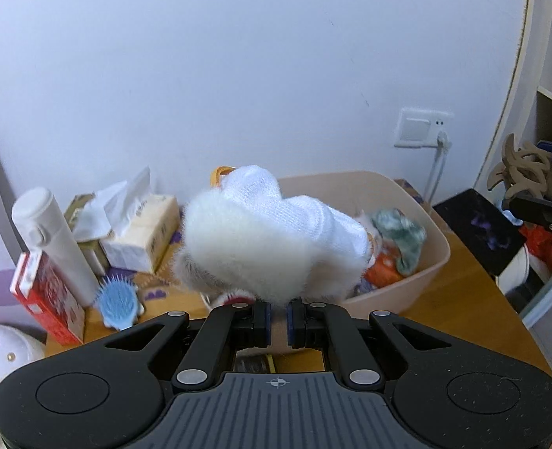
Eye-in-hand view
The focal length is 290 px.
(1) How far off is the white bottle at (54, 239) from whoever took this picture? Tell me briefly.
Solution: Roughly 10.7 inches.
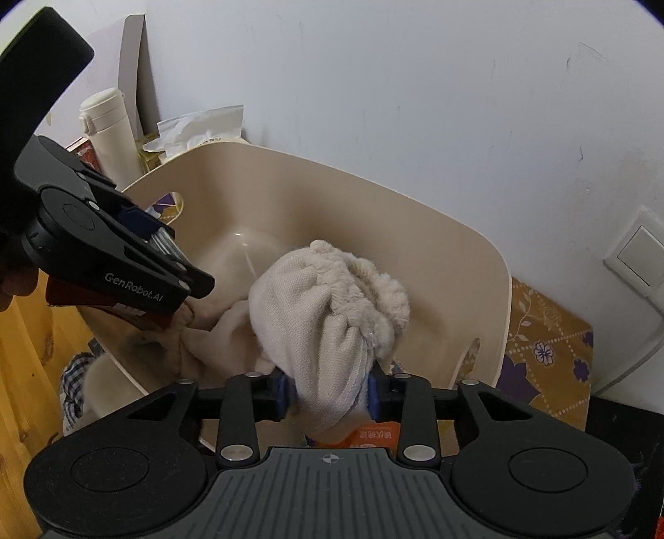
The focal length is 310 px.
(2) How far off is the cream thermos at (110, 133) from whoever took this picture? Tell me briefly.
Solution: Roughly 11.1 inches.
